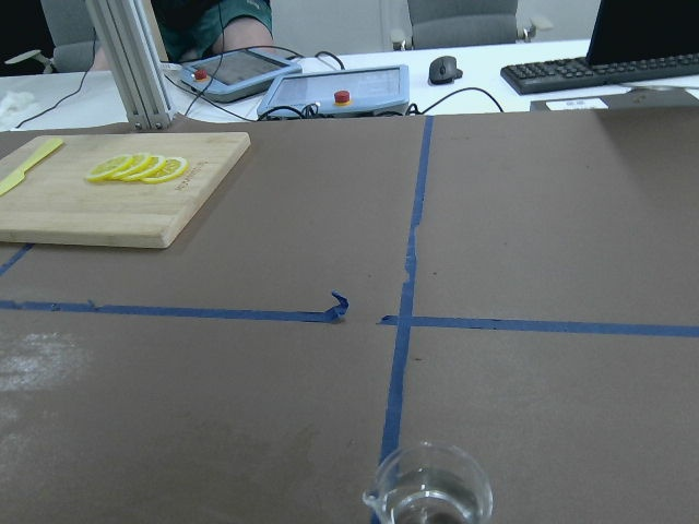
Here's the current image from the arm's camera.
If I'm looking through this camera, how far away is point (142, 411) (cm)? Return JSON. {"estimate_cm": 33.0}
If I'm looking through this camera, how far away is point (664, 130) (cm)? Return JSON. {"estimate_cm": 68.9}
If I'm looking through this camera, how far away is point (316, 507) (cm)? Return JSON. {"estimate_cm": 26.9}
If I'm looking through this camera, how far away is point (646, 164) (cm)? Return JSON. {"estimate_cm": 60.2}
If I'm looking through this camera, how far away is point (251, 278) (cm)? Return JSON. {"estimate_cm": 45.0}
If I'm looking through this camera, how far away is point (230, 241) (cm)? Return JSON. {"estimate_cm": 50.4}
